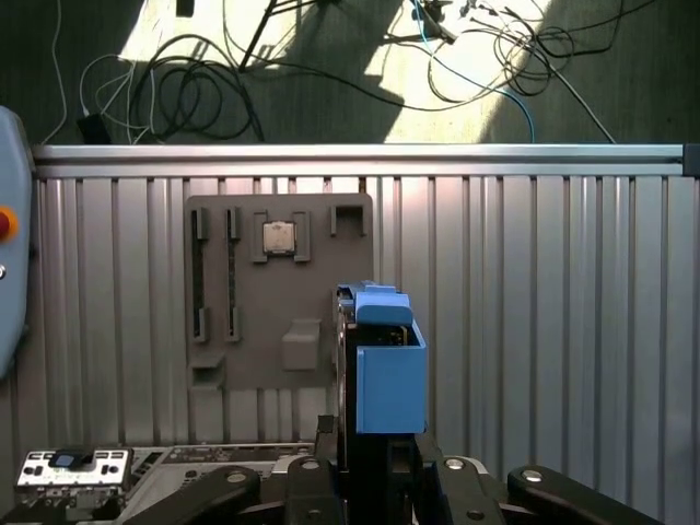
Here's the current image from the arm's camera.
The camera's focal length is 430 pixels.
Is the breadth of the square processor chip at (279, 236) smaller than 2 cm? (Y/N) N
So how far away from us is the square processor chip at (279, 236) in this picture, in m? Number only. 0.471
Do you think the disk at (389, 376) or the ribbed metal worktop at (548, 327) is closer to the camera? disk
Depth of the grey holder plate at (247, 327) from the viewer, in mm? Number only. 485
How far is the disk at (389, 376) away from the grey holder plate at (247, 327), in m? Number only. 0.390
